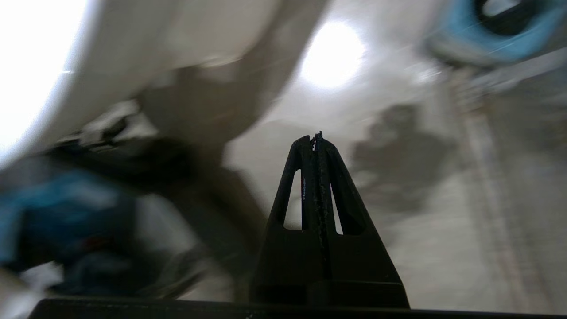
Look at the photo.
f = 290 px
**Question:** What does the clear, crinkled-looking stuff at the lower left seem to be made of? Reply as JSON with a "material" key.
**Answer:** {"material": "thin transparent plastic"}

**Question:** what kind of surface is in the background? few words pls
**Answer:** shiny pale grey, floor-like surface

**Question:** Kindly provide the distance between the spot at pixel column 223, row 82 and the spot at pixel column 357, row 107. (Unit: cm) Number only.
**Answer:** 27.0

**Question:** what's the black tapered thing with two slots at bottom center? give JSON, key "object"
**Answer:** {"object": "gripper finger"}

